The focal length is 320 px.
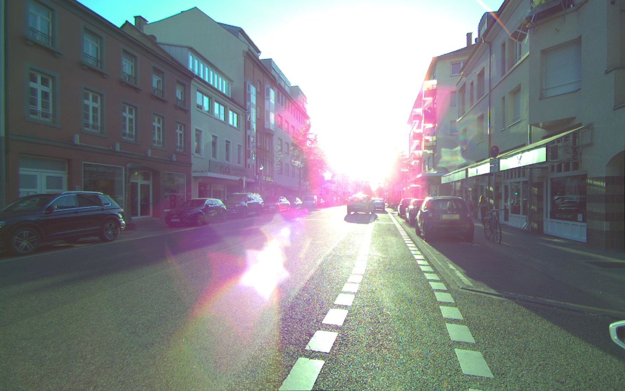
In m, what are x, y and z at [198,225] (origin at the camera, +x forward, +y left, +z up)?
(15.26, 5.57, -1.26)

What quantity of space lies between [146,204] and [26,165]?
25.1ft

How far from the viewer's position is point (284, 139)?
4818 cm

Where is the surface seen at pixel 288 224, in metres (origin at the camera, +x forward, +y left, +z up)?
(14.49, 1.20, -1.18)

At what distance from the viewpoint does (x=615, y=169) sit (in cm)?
947

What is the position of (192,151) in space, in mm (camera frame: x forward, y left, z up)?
(23976, 9170, 3376)

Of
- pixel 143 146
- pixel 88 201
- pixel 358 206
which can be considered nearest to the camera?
pixel 88 201

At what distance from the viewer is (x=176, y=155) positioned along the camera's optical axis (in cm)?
2216

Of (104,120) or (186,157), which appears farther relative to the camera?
(186,157)

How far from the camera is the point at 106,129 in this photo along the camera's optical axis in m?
16.4

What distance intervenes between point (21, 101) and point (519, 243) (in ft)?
61.4

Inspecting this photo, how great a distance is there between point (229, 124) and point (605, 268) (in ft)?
93.1

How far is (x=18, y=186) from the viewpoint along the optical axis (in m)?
12.7

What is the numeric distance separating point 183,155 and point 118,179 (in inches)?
231

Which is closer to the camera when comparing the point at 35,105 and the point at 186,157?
the point at 35,105

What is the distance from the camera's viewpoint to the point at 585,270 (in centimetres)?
662

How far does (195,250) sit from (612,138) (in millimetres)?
11566

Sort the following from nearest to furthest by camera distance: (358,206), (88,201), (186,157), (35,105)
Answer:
(88,201), (35,105), (186,157), (358,206)

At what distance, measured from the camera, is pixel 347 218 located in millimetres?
19102

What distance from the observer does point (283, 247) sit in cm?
886

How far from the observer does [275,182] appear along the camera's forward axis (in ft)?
133

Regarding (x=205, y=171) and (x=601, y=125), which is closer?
(x=601, y=125)

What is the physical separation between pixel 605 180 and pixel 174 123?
2275 cm
